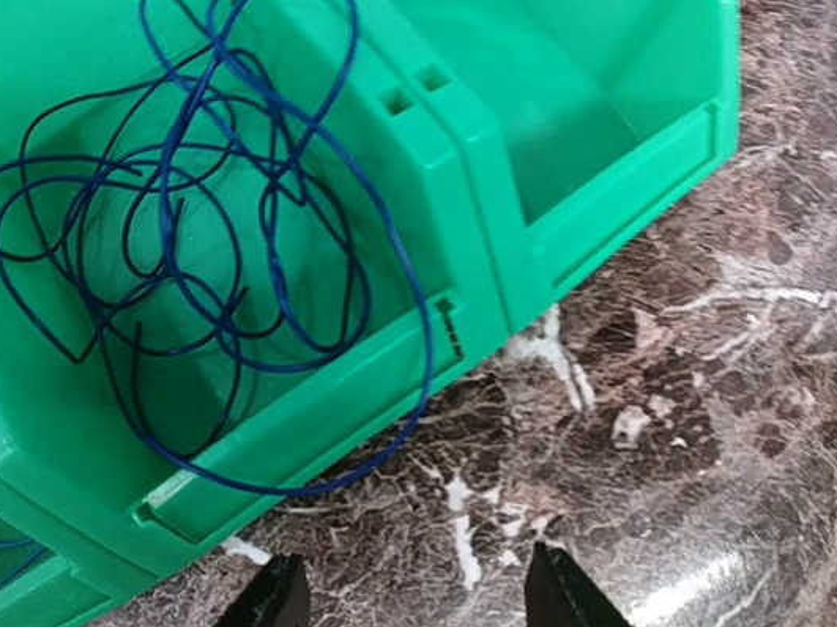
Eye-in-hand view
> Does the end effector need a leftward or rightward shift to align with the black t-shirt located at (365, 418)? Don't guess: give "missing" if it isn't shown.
missing
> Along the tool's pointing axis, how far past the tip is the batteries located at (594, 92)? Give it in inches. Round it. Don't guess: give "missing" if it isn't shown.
missing
> Give the pixel coordinates of a green bin. Don't guess: give "missing" if it isn't shown.
(467, 180)
